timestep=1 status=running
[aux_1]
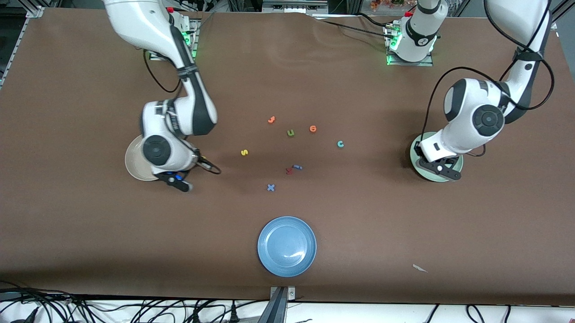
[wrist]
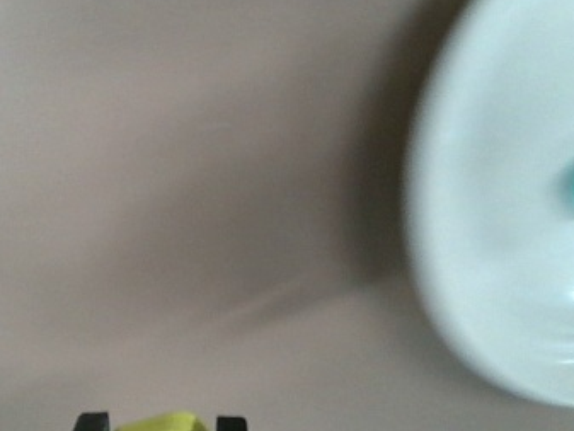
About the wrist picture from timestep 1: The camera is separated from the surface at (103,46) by 195 millimeters.
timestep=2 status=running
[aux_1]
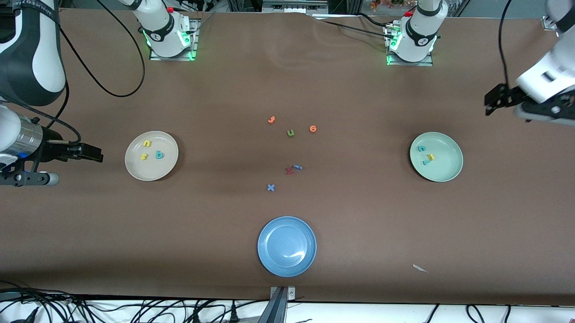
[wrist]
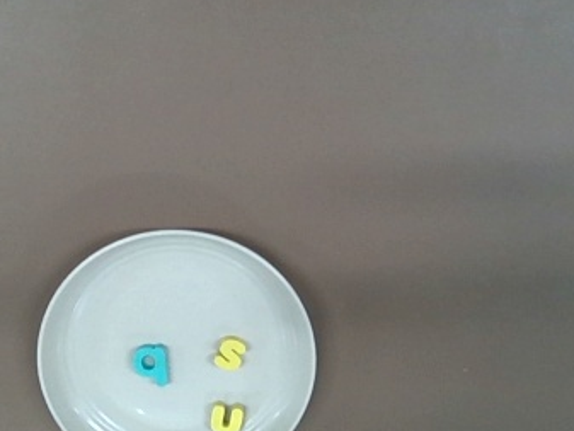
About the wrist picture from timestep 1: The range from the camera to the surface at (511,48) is 224 millimeters.
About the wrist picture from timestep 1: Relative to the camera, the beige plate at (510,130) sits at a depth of 235 millimeters.
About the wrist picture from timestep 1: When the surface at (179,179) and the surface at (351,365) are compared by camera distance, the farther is the surface at (351,365).
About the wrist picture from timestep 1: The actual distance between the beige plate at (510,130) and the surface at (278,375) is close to 121 millimeters.
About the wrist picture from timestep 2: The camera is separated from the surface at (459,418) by 518 millimeters.
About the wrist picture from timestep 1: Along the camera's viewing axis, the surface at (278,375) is 252 millimeters out.
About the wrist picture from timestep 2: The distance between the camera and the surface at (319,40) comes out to 446 millimeters.
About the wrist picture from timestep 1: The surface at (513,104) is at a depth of 232 millimeters.
